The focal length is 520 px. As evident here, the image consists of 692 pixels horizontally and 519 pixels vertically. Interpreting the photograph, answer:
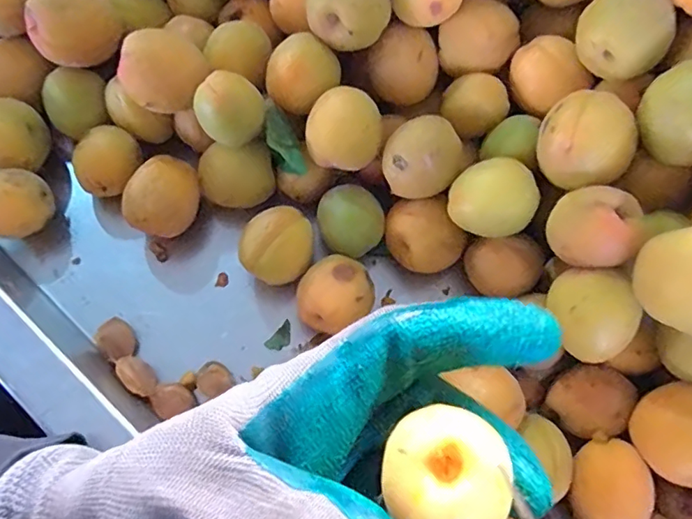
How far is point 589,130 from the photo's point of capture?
0.769ft

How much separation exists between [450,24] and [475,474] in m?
0.234

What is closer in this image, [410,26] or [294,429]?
[294,429]

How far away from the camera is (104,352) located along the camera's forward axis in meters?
0.274

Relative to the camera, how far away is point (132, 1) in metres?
0.314

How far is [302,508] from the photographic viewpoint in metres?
0.137

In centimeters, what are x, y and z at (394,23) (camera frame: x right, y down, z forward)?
(2.6, -12.8, 28.2)

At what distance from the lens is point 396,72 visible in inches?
11.24

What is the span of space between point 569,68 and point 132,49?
221 millimetres

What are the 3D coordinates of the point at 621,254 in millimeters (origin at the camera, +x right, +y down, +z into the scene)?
(123, -2, 234)

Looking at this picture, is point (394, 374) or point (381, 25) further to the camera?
point (381, 25)

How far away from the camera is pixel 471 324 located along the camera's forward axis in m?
0.159

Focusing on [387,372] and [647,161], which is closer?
[387,372]

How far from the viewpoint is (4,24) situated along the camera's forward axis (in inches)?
11.82

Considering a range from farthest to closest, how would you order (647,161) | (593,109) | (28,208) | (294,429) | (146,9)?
(146,9) > (28,208) > (647,161) > (593,109) > (294,429)

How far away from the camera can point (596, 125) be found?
0.767 feet

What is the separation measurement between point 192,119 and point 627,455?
0.931 feet

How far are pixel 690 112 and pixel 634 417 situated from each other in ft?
0.468

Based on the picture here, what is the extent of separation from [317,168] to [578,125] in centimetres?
13.5

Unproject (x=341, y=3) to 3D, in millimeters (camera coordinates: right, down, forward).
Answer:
(-2, -128, 261)

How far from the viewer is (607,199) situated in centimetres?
22.7

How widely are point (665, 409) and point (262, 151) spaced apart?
0.786ft

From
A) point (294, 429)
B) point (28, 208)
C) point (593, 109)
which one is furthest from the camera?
point (28, 208)
